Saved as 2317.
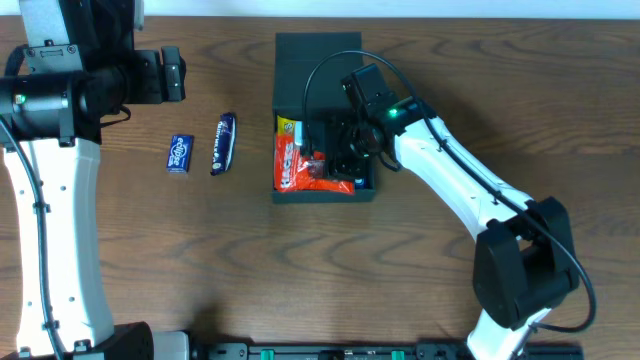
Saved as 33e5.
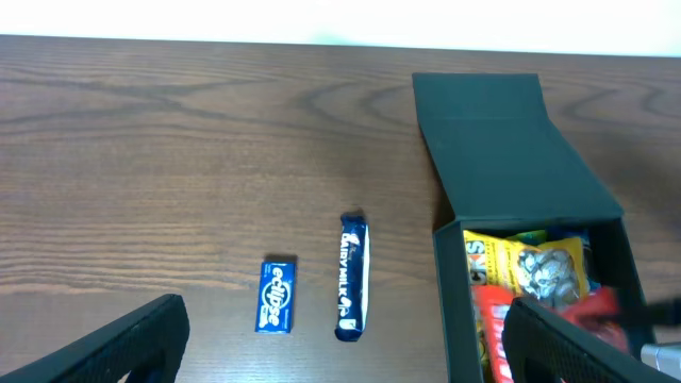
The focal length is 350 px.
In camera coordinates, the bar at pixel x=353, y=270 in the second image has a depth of 403 mm.
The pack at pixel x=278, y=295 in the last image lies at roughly 390 mm from the camera.
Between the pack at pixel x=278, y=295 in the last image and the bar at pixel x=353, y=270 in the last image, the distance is 90 mm.
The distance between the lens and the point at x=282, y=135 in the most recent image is 472 mm.
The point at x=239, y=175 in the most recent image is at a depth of 452 mm.
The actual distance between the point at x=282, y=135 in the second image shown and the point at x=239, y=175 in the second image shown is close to 78 mm.
